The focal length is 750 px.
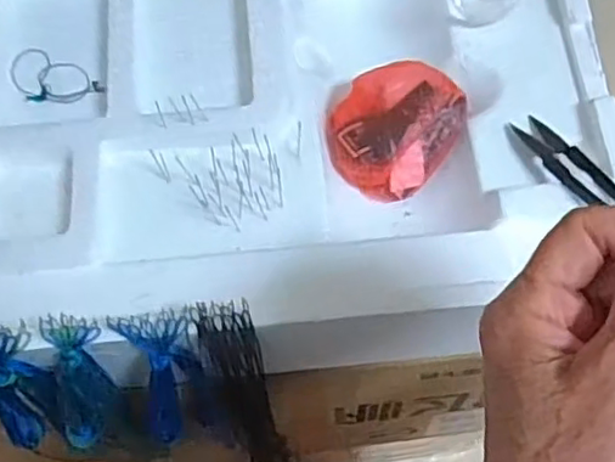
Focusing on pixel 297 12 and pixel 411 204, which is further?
pixel 297 12

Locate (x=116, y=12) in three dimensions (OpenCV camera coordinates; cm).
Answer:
(-12.1, -13.7, 50.6)

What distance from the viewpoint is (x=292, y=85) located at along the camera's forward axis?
1.582 feet

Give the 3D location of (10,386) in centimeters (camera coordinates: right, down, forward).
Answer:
(-16.2, 8.5, 41.5)

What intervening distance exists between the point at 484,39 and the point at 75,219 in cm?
27.9

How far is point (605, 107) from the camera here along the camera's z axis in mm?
453

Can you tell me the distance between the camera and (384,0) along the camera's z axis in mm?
539

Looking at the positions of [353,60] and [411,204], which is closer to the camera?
[411,204]

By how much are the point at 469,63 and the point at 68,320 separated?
11.43 inches

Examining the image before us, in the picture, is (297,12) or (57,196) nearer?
(57,196)

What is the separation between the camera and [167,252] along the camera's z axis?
44.2 centimetres

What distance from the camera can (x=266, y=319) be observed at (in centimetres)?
40.1

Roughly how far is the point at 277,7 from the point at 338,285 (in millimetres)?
194

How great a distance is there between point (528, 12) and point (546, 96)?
0.209 ft

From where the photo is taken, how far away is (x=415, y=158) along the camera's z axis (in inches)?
18.23

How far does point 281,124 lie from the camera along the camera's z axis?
0.464 metres

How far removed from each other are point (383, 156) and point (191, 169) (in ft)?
0.375

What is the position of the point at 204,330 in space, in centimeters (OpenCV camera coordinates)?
(-5.4, 5.3, 40.0)

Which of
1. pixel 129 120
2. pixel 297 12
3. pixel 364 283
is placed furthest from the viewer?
pixel 297 12

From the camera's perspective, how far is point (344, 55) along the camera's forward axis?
52.4 cm

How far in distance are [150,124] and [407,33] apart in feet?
0.617

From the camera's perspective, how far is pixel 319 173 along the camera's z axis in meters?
0.462

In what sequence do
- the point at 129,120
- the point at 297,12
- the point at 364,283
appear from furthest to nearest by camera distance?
the point at 297,12, the point at 129,120, the point at 364,283
